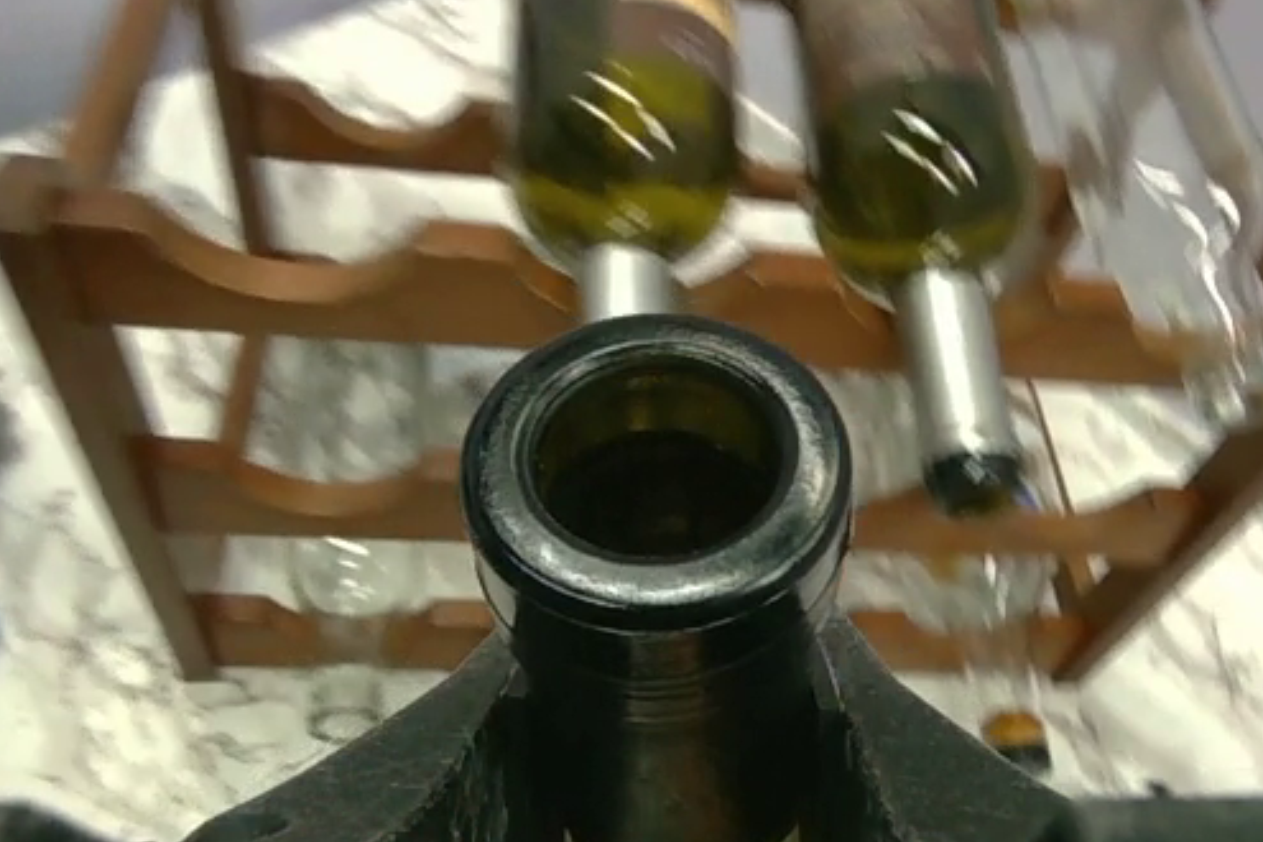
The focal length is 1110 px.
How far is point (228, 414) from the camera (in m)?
0.52
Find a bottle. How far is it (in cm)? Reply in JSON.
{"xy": [623, 146], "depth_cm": 31.2}
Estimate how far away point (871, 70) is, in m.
0.34
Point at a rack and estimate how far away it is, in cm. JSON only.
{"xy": [113, 271], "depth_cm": 29.6}
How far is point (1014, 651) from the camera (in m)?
0.54
